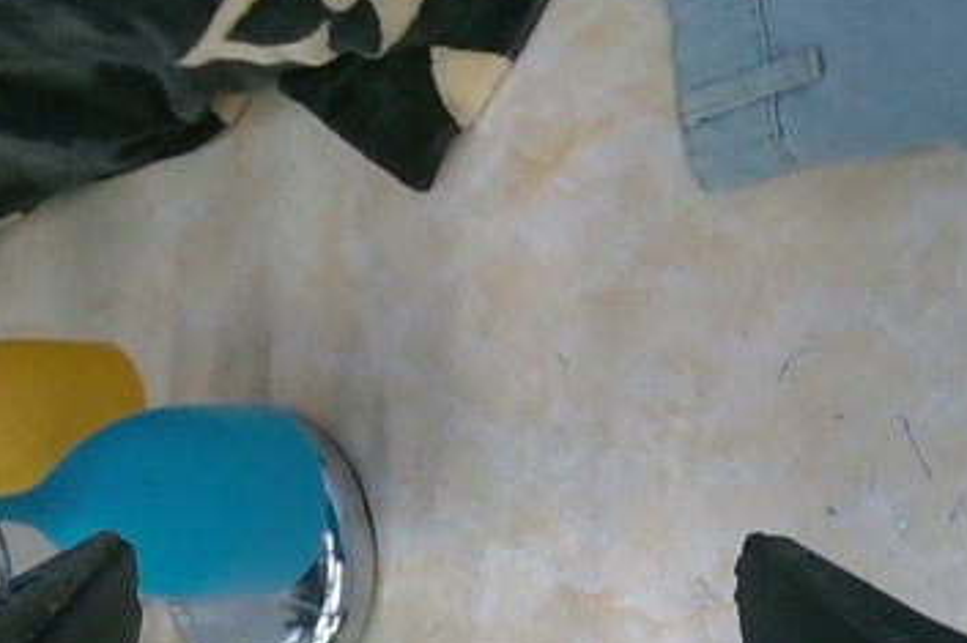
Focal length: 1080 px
Q: Which way should the camera turn, left or right, for the yellow goblet at (12, 403) to still be visible after whatever is at the centre of the current view has left the frame?
A: left B: right
A: A: left
Q: As the wrist camera sees it, which direction, left or right, brings the gripper toward contact with the yellow goblet at (12, 403)?
A: right B: left
A: B: left
